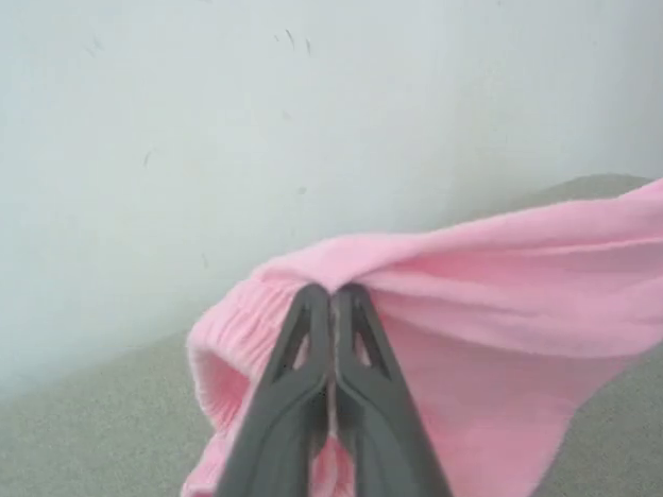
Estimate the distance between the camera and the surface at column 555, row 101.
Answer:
About 0.728 m
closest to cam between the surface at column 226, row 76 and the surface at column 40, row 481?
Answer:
The surface at column 40, row 481
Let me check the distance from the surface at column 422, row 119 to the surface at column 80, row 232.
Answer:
About 0.397 m
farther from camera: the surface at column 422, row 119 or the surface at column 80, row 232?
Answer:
The surface at column 422, row 119
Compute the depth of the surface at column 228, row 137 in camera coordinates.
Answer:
About 0.525 m
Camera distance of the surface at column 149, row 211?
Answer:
About 0.523 m
